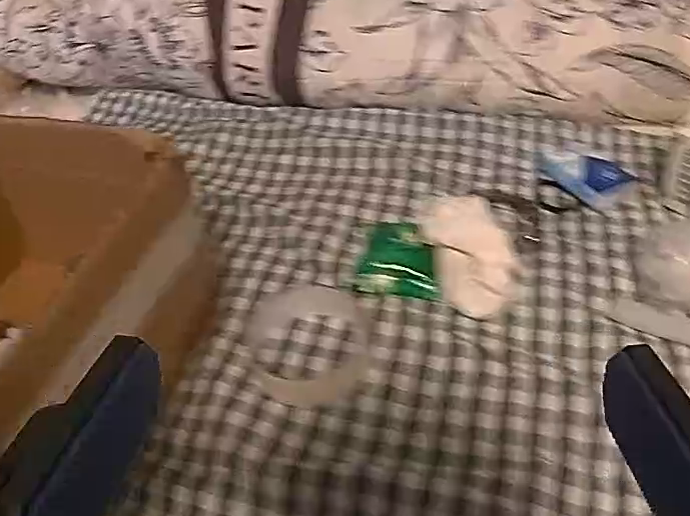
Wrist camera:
Dragging the mouse pointer from the tape roll to the white cloth wad in this image, which way would it move, right or left?
Right
Suppose the frame gets spun around a half turn. Would the white cloth wad then be to the right or left of the tape roll?
Left
If the picture loses rows of pixels from its bottom, does the tape roll outlast the white cloth wad?
No
